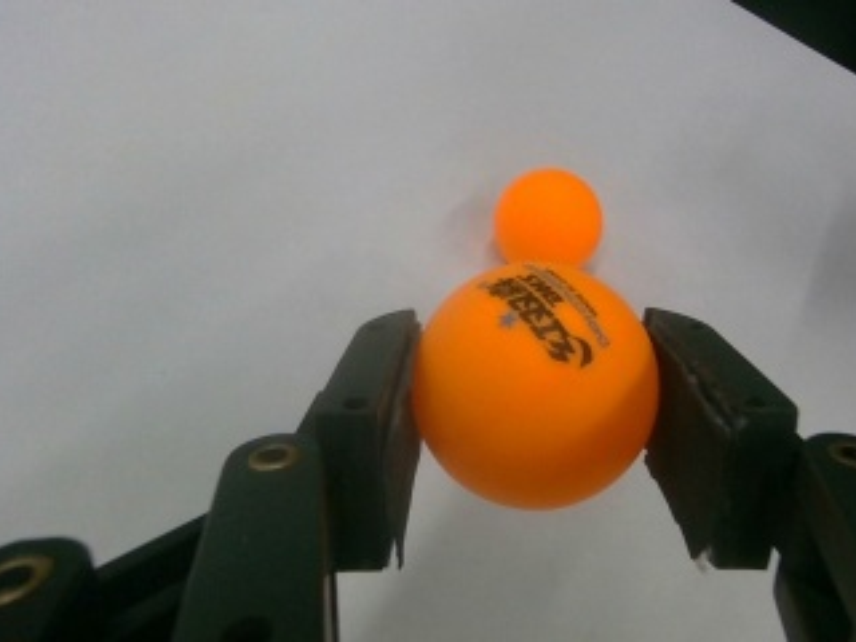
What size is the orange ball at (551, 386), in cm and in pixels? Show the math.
Actual size ≈ 3.3 cm
Edge pixels: (413, 386), (656, 386)
Size in pixels = 656 - 413 = 243 px
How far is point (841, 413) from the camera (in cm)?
22.9
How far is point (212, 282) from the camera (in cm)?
19.0
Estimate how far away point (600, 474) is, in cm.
7.5
